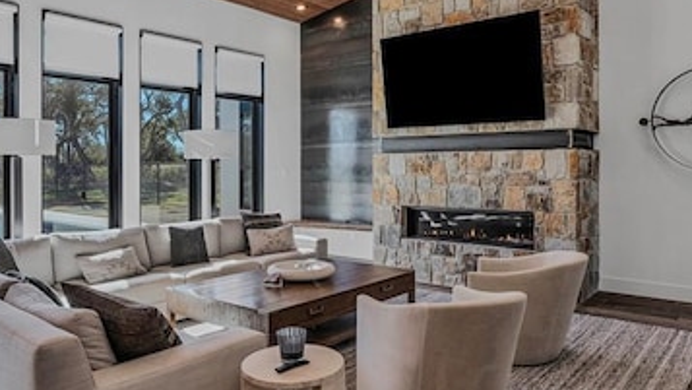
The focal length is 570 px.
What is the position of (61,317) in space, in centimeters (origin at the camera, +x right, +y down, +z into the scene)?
(-110, 47, 221)

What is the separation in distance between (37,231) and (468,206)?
4292 mm

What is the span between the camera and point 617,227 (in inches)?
226

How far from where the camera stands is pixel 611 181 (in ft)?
18.9

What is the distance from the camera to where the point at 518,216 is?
567 cm

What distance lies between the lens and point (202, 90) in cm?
699

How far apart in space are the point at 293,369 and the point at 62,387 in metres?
0.83

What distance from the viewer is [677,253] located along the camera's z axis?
5412mm

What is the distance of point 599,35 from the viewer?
5.73 metres

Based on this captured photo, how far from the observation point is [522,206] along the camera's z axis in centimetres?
553

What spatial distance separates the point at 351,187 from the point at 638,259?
3620 mm

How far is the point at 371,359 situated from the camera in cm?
288

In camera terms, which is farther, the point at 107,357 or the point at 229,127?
the point at 229,127

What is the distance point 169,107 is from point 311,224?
2.48 meters

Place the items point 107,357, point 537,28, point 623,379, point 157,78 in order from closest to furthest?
point 107,357 → point 623,379 → point 537,28 → point 157,78

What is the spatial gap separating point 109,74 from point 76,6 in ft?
2.45

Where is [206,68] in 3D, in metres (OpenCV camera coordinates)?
(-1.74, -1.58, 7.01)

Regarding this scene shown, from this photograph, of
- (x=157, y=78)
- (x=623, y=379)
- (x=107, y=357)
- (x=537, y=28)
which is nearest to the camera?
(x=107, y=357)

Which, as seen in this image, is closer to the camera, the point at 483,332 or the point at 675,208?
the point at 483,332

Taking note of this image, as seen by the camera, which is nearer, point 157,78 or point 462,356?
point 462,356

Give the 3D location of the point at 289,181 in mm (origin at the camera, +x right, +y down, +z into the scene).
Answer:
(-815, -205, 8203)

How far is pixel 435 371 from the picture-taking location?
8.55ft

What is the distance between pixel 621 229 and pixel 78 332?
5.17 metres
